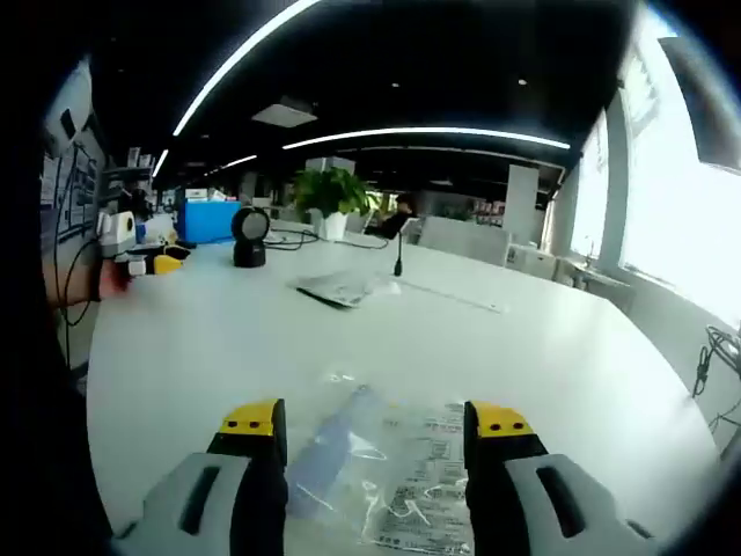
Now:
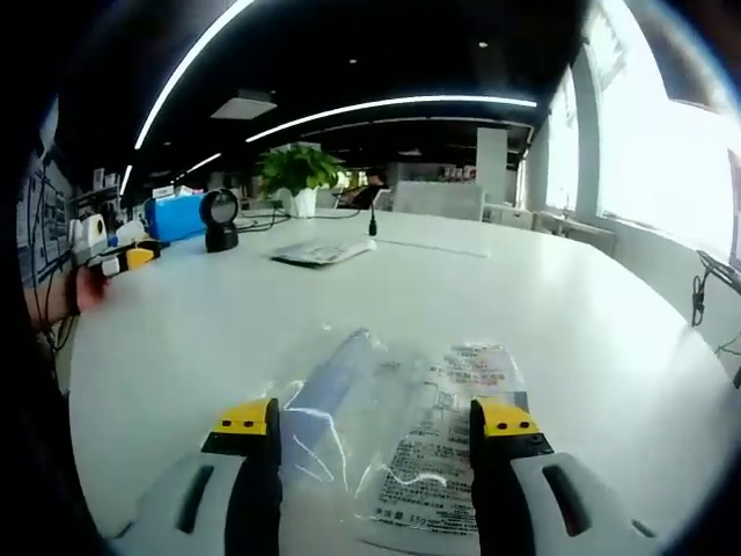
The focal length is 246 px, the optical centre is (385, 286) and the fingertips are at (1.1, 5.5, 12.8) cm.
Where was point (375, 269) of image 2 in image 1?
[395, 317]
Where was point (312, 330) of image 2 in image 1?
[325, 376]
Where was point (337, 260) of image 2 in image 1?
[360, 303]
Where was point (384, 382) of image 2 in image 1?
[387, 439]
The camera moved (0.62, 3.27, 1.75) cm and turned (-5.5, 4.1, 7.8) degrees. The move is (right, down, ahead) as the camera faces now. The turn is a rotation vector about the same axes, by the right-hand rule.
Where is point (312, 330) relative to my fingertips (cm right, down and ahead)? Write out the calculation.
In image 1: (325, 376)
Lens distortion: too large to triangulate
Depth by eye ~ 19.7 cm
Right of the camera ~ -6.1 cm
Down from the camera ~ 3.7 cm
From the fingertips = (right, down, depth) - fingertips = (-6.1, 3.7, 19.7) - (1.1, 5.5, 12.8) = (-7.2, -1.8, 6.9) cm
Between the fingers? no
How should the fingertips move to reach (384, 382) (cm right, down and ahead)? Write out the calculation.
In image 1: (387, 439)
Lens distortion: too large to triangulate
Depth by eye ~ 13.6 cm
Right of the camera ~ 0.0 cm
Down from the camera ~ 5.6 cm
From the fingertips = (right, down, depth) - fingertips = (0.0, 5.6, 13.6) - (1.1, 5.5, 12.8) = (-1.1, 0.1, 0.8) cm
Between the fingers? maybe
